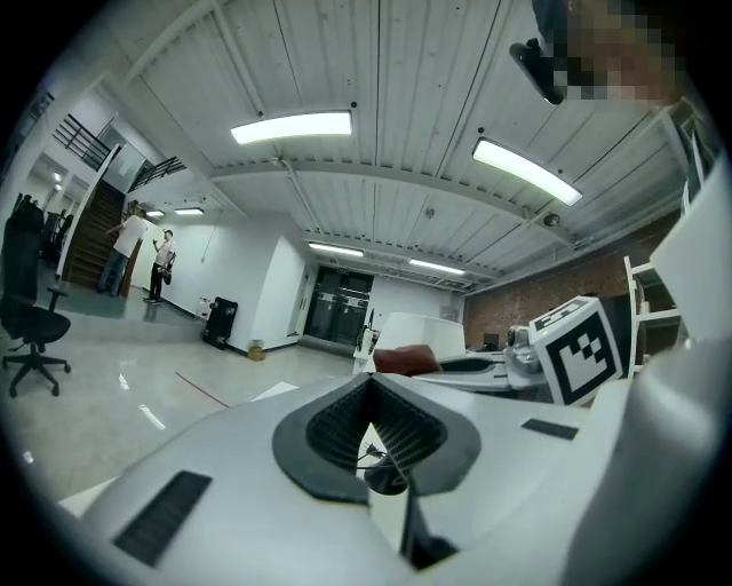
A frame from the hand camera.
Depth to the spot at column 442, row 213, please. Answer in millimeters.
Its depth is about 2330 millimeters.
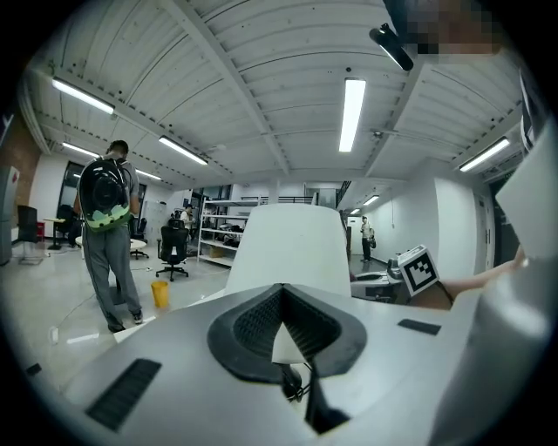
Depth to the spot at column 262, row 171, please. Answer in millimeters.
Its depth is about 3695 millimeters.
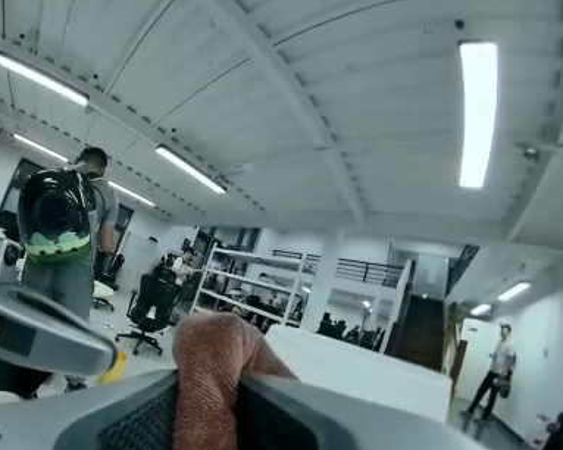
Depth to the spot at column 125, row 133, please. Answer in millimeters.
Its depth is about 2787 millimeters.
